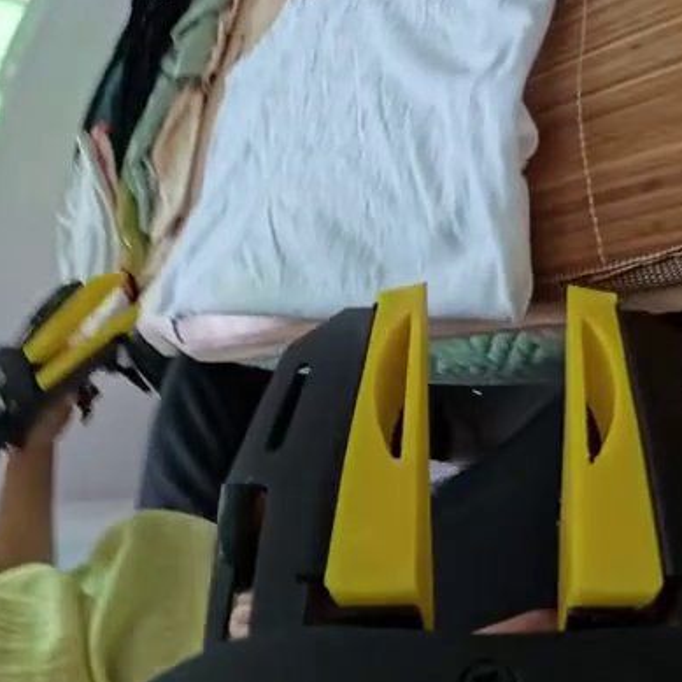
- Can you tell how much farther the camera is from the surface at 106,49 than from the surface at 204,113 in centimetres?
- 133.8 cm.
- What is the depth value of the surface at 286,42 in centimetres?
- 61.2 cm.
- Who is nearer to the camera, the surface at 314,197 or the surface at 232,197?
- The surface at 314,197.
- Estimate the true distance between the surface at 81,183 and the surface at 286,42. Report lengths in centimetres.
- 90.4 cm.
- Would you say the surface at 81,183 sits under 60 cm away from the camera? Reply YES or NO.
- NO.
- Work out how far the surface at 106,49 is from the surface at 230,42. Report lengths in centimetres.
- 199.3 cm.
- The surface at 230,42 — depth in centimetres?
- 97.6 cm.
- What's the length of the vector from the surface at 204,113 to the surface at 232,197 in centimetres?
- 57.2 cm.
